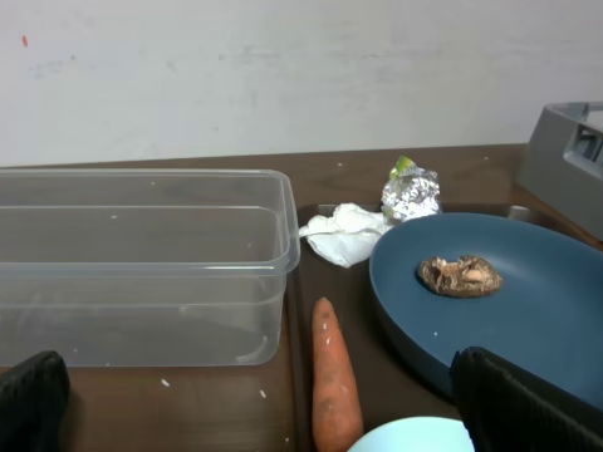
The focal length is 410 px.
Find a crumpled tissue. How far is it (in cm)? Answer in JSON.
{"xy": [344, 235], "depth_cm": 39.6}
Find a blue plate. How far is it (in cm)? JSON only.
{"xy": [560, 313], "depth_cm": 32.3}
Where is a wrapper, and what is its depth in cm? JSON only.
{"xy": [408, 195], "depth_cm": 43.2}
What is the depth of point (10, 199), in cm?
34.6
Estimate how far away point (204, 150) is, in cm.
60.1
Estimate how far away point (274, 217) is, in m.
0.34
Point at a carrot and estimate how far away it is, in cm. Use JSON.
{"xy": [334, 376], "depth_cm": 25.0}
